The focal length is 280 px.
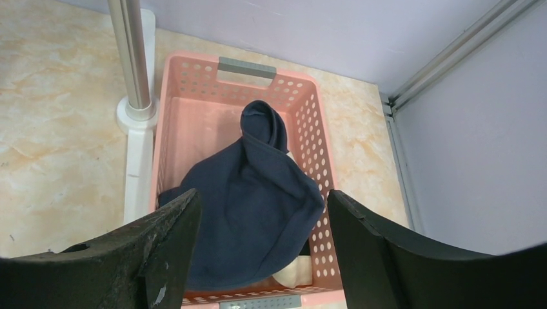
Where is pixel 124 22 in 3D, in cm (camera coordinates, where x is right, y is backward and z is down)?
(-12.3, -22.8, -11.0)

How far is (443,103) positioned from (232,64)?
0.409 metres

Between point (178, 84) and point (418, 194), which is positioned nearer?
point (178, 84)

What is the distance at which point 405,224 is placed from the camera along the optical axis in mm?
459

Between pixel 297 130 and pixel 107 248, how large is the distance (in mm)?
382

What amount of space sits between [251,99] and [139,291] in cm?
37.4

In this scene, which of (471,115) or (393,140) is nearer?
(471,115)

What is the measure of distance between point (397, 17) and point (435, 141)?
24.2 centimetres

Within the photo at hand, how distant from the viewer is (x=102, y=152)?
344 mm

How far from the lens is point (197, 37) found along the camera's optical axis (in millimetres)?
475

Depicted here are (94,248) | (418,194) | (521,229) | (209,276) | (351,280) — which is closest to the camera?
(94,248)

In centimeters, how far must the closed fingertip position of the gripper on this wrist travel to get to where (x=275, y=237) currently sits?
15.1

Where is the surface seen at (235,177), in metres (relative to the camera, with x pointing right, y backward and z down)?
(-0.044, -0.318, 0.025)

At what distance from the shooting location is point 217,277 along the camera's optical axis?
0.260 m

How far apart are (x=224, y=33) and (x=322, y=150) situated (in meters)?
0.267

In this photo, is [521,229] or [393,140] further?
[393,140]

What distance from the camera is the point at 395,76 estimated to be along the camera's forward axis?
1.886ft

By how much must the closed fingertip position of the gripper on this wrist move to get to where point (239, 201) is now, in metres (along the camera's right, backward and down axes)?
(-0.033, -0.152, 0.028)

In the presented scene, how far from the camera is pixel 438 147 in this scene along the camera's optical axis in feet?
1.727

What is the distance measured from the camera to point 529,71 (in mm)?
399

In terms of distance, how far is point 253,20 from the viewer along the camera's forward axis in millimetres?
451

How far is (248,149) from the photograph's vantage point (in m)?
0.318

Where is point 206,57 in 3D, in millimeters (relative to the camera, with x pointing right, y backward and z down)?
(-86, -357, -127)

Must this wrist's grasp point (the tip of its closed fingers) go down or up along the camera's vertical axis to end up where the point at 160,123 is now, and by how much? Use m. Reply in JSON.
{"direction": "up", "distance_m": 0.056}

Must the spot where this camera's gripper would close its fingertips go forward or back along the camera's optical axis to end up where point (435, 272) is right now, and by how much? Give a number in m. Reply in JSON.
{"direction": "back", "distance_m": 0.093}

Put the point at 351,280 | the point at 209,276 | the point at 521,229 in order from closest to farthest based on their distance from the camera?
the point at 351,280 < the point at 209,276 < the point at 521,229

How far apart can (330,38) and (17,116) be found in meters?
0.461
